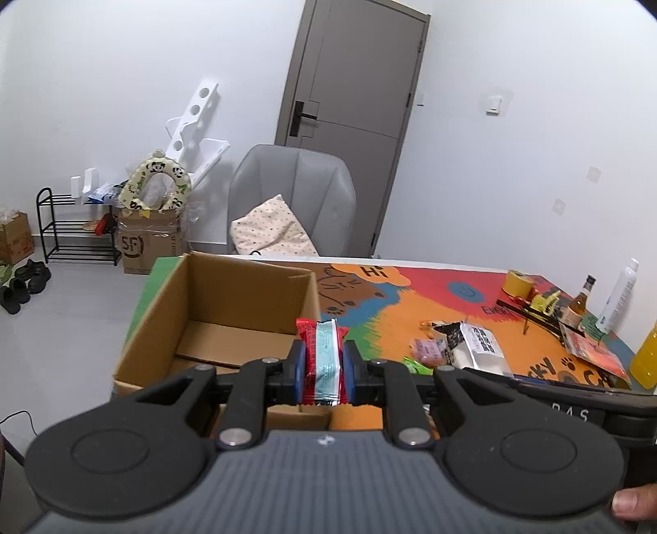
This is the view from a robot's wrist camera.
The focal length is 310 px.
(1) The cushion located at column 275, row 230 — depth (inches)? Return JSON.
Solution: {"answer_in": 42.6}
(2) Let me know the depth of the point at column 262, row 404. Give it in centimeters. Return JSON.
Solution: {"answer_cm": 7.4}
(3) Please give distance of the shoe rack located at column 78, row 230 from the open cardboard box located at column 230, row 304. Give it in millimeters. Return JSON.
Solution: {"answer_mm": 2039}
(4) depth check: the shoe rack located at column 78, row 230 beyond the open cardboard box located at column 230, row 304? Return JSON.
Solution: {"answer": true}
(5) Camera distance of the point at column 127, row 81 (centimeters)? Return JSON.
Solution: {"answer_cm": 131.9}
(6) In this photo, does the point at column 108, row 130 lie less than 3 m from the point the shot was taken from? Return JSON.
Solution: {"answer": true}
